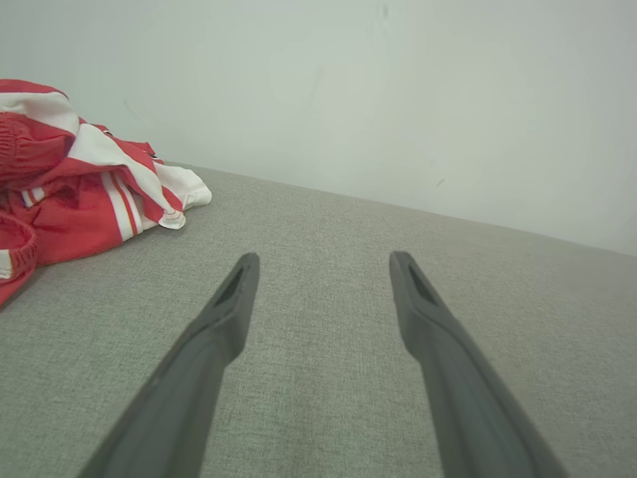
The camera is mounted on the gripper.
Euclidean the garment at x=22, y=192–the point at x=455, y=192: 65.6 centimeters
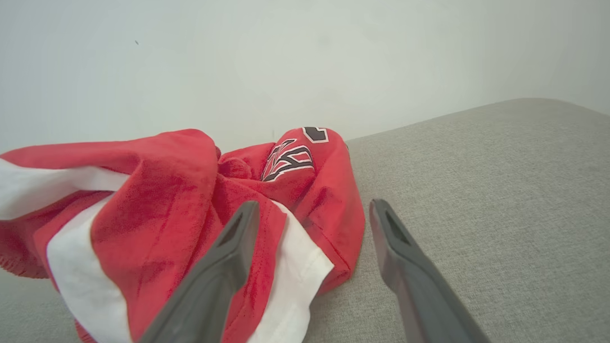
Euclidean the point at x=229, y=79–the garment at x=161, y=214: 49.2 centimeters
